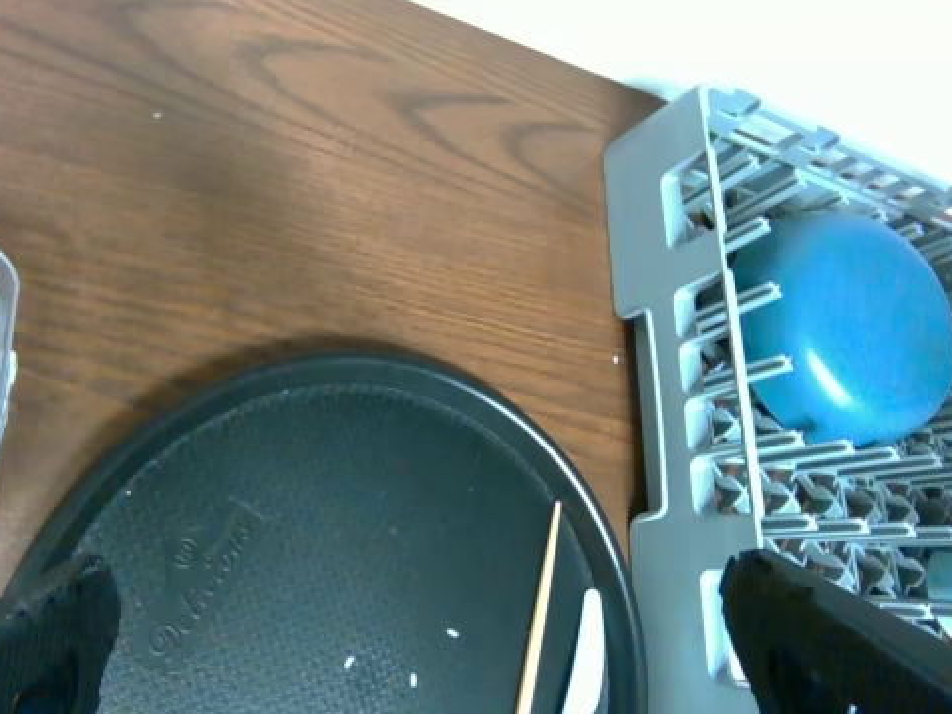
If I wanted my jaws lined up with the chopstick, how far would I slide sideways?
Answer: right 3.3 in
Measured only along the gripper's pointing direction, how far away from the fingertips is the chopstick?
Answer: 10.2 in
